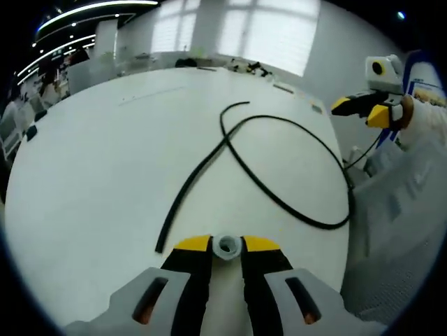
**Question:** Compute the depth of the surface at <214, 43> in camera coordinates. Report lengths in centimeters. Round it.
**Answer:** 203 centimeters

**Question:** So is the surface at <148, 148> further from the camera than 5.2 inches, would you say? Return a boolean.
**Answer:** true

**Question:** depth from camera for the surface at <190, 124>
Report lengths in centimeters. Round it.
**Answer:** 27 centimeters

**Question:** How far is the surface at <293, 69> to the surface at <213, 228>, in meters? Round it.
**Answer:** 2.49 meters

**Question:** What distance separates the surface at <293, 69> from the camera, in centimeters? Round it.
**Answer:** 172 centimeters

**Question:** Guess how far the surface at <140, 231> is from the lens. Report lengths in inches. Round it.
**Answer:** 4 inches

